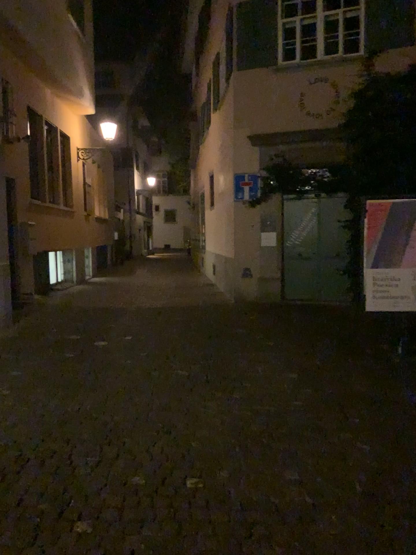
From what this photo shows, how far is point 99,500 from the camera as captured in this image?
105 inches

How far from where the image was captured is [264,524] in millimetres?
2520

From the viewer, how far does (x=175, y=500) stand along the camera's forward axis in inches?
106

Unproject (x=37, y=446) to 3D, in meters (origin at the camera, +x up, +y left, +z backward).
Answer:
(-1.24, 1.20, -3.26)

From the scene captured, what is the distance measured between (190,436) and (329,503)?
3.82ft

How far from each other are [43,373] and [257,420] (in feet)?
7.73

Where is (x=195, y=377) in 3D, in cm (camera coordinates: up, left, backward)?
(-111, 13, -484)

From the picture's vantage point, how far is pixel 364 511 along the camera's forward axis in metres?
2.65

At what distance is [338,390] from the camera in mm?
4473

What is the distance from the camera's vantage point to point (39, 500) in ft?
8.66

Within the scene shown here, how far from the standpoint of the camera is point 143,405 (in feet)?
13.4

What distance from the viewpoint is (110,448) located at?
3273mm

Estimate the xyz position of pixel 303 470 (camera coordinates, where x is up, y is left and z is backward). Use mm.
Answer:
(-1343, -650, -3115)

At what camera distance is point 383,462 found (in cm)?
323
